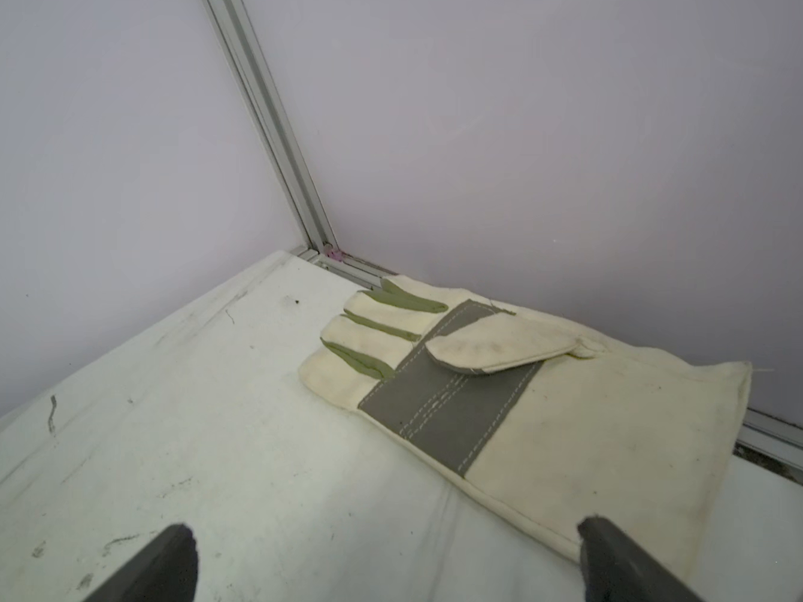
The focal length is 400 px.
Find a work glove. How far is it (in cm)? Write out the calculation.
Location: (530, 398)
Edges: (300, 368), (722, 478)
Apparent size = √((722 − 300)² + (478 − 368)²) = 436 px
Physical size ≈ 23.6 cm
Distance from the camera = focal length × physical size / apparent size = 400 × 23.6 / 436 = 21.7 cm
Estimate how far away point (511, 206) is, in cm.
29.1
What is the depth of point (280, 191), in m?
0.532
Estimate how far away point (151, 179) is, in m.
0.442
